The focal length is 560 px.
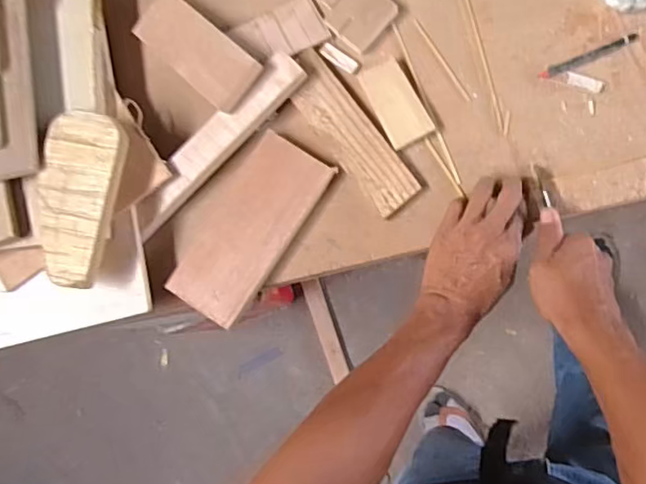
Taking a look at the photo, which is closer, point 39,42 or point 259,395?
point 39,42

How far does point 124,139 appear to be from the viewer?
576 millimetres

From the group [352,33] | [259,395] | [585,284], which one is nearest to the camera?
[585,284]

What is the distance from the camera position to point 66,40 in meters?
0.609

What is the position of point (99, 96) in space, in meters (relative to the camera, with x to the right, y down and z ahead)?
(-0.228, -0.150, 0.604)

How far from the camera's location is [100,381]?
1451mm

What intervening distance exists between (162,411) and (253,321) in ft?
1.068

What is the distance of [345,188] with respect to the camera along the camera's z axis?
1.901 feet

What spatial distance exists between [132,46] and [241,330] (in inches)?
34.27

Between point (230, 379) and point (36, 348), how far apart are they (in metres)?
0.489

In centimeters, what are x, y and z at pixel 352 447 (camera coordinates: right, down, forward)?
(2.1, 13.9, 38.0)

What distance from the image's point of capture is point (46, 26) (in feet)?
1.985

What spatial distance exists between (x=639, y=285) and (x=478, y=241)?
95.1 cm

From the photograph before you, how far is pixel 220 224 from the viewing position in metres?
0.597

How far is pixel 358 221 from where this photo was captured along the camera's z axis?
57.7 cm

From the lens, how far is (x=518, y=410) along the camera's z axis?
129.4 cm

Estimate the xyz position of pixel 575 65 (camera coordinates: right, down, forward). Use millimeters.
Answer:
(254, -177, 545)

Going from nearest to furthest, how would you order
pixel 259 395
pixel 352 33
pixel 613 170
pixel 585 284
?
pixel 585 284 < pixel 613 170 < pixel 352 33 < pixel 259 395

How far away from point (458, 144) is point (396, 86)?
0.289ft

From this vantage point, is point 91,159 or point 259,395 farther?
point 259,395

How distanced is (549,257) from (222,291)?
0.323m

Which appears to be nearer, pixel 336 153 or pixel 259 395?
pixel 336 153

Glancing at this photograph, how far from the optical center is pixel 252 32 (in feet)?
1.975
